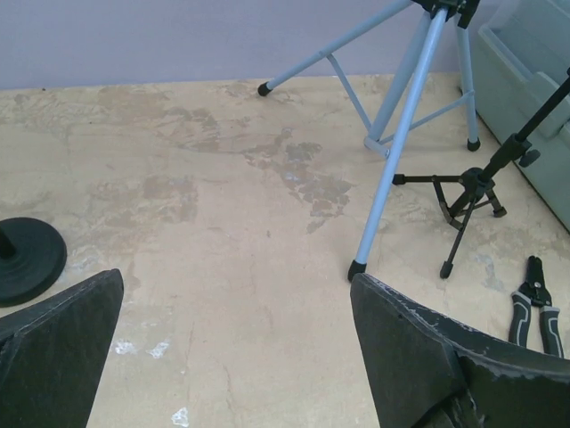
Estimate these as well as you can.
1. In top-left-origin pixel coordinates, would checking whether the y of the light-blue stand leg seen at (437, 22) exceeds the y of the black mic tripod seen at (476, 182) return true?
No.
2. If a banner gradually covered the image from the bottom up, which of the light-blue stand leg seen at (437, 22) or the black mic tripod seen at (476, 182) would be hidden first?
The black mic tripod.
